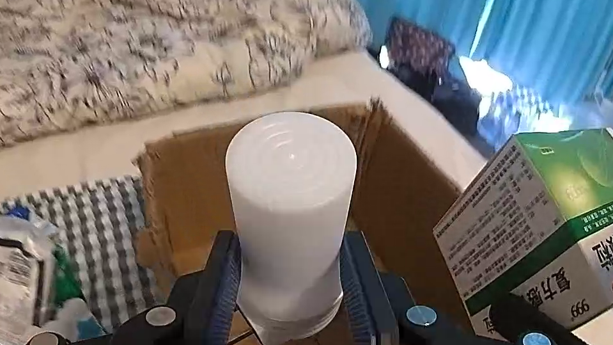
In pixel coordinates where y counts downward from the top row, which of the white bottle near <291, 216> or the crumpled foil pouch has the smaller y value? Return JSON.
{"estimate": "the white bottle"}
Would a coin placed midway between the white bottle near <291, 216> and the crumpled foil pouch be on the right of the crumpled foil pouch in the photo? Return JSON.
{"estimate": "yes"}
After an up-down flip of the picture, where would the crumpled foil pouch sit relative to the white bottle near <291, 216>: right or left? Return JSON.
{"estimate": "left"}
